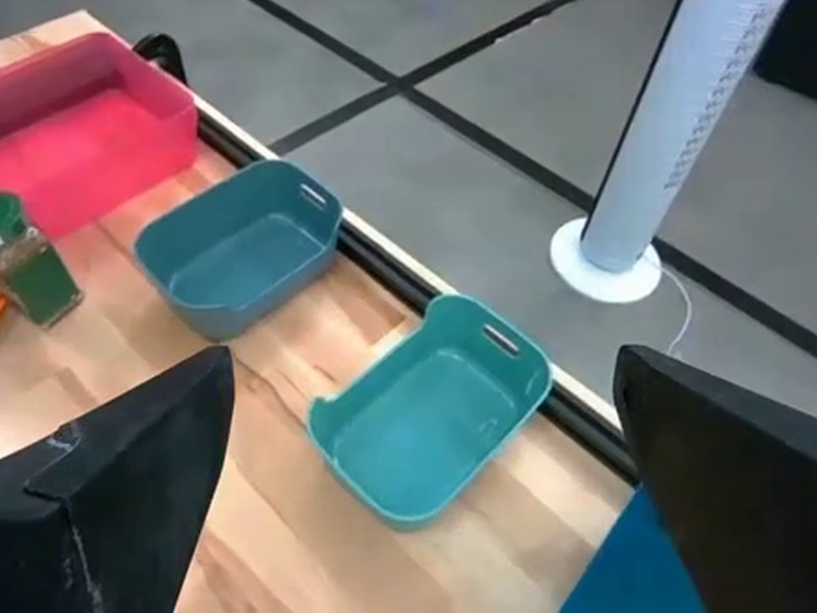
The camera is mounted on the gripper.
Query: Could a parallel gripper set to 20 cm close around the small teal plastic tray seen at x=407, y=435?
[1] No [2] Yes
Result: 2
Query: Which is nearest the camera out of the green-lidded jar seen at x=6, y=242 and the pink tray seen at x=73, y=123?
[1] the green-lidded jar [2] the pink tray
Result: 1
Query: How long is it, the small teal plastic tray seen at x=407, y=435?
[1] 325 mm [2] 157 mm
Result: 2
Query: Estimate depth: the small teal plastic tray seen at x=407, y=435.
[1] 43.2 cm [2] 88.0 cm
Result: 1
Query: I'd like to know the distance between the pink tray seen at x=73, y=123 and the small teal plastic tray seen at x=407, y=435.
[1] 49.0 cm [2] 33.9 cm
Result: 1
